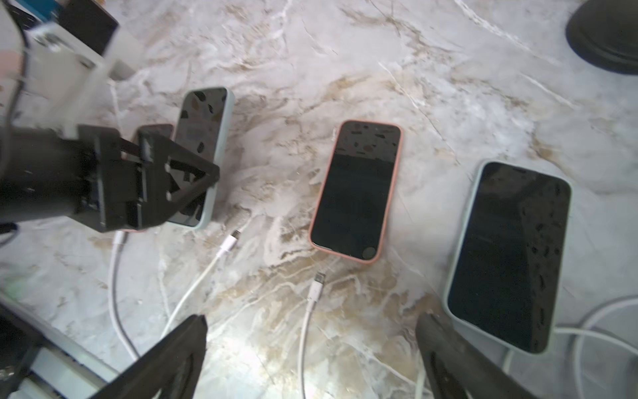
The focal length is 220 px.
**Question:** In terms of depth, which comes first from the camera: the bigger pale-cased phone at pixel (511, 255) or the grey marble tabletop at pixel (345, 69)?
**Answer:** bigger pale-cased phone

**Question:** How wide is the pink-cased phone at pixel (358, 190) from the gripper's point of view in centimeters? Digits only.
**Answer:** 7.3

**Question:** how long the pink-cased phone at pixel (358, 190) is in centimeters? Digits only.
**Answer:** 14.7

